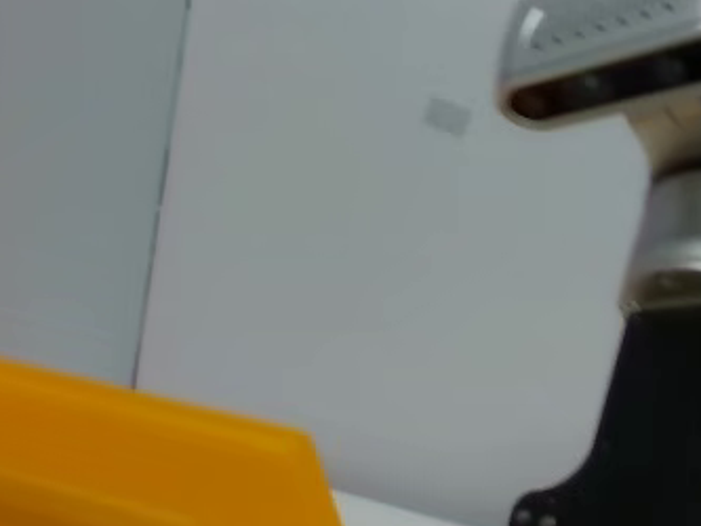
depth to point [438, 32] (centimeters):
87.6
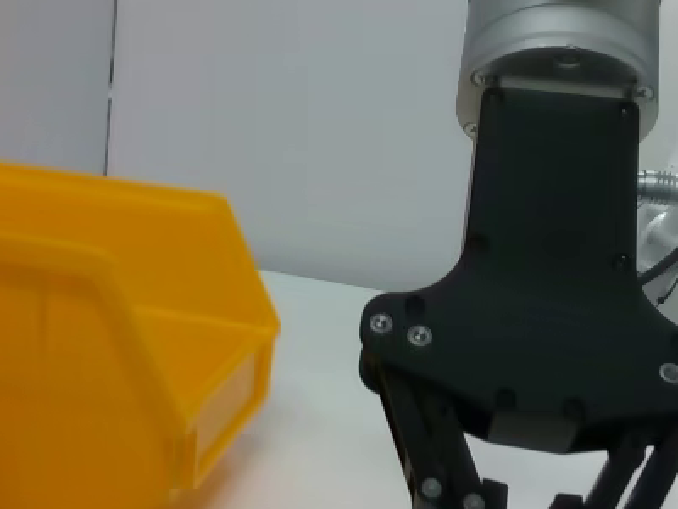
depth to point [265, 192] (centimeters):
88.0
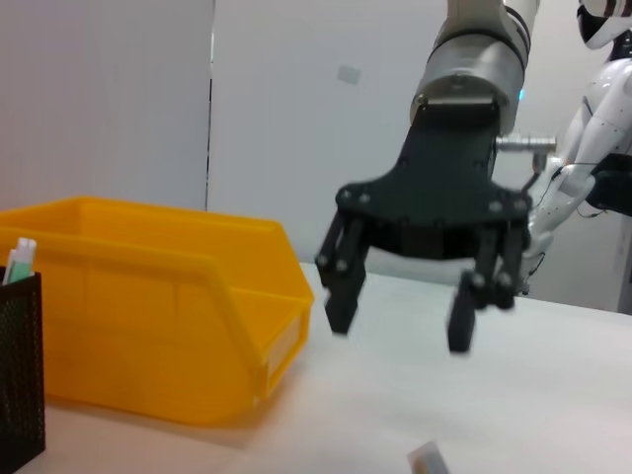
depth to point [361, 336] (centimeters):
58.8
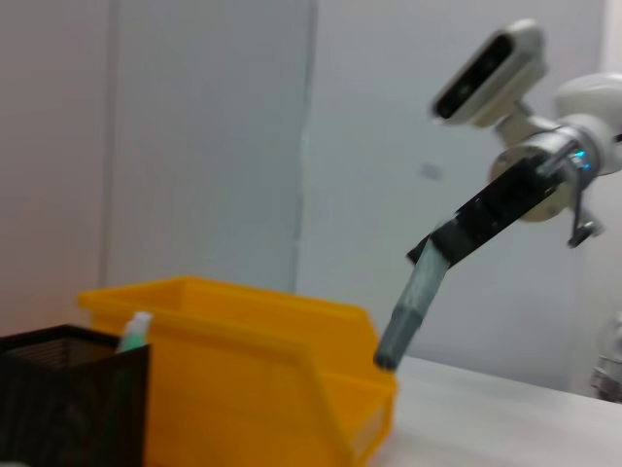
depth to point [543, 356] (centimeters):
79.8
